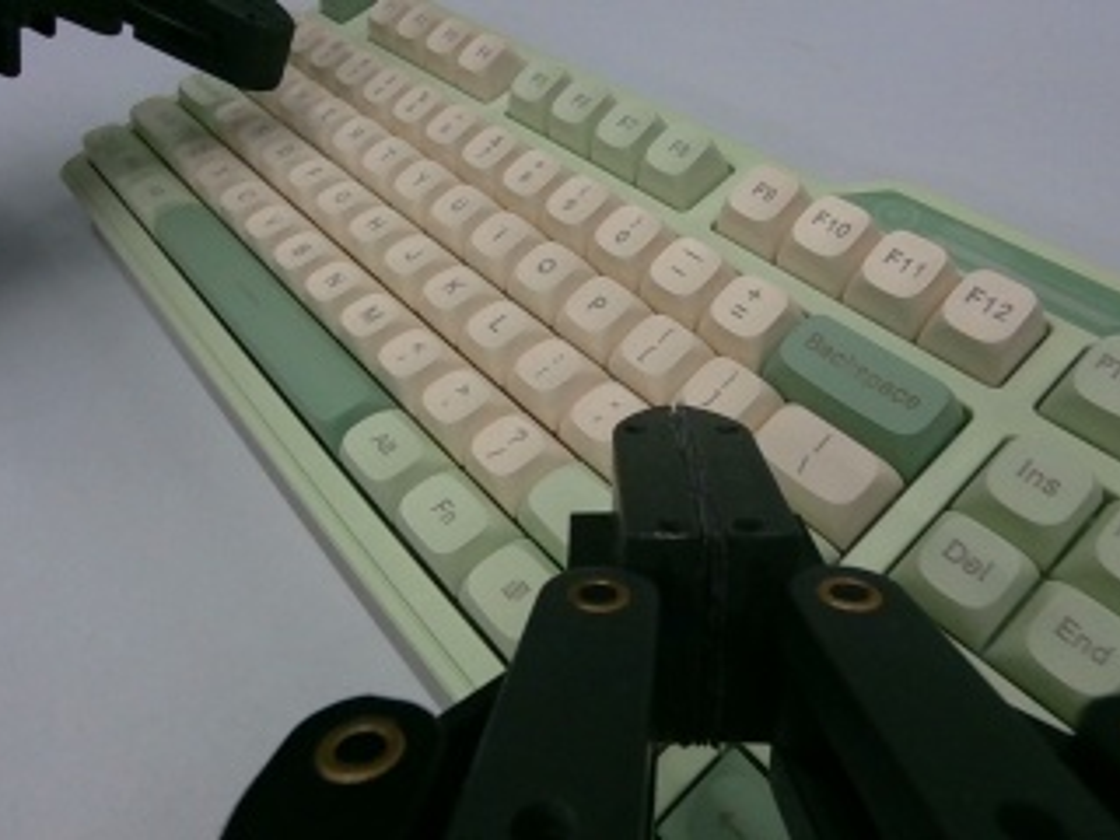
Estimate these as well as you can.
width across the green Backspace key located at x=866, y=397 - 18 mm
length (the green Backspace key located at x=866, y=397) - 36 mm
